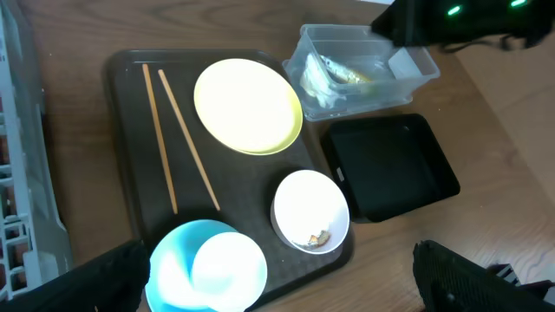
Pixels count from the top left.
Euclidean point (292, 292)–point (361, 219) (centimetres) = 16
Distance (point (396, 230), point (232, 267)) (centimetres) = 34
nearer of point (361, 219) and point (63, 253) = point (63, 253)
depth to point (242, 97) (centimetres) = 48
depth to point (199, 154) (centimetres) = 41
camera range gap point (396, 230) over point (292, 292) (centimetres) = 12
